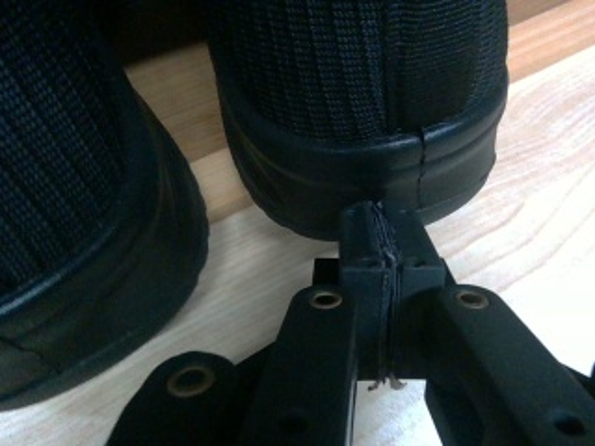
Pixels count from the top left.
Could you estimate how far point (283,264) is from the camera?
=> 0.13m
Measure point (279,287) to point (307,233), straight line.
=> 0.02m
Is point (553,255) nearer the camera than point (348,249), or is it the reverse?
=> point (348,249)
